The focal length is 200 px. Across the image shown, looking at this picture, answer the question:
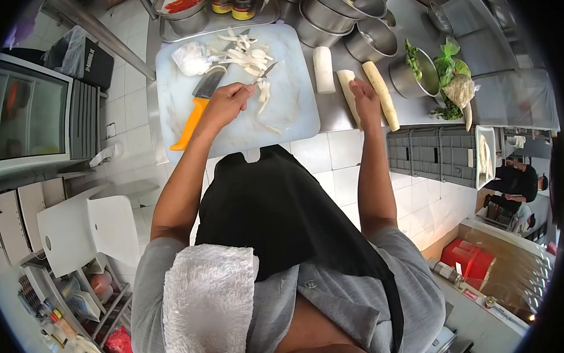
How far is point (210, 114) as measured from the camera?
0.330 meters

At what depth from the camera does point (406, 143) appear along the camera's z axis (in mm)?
1247

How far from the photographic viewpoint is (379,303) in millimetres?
154

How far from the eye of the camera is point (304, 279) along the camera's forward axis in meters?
0.179

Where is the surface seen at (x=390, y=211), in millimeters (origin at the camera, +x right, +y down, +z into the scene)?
(231, 73, 363)

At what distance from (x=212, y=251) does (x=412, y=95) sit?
76.9cm

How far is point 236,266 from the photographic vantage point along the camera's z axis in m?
0.155

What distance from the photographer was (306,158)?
1.404m

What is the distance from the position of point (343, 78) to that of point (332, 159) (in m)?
0.941

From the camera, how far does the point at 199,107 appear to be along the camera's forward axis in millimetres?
394

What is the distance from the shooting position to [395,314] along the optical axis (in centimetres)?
14.3

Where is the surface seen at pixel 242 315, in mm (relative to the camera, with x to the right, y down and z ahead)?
(-29, 109, 122)

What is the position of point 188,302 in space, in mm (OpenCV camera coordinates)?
(-69, 95, 110)

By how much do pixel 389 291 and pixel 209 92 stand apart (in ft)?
1.637

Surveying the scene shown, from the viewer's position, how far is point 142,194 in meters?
1.139

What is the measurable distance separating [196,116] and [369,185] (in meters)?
0.403
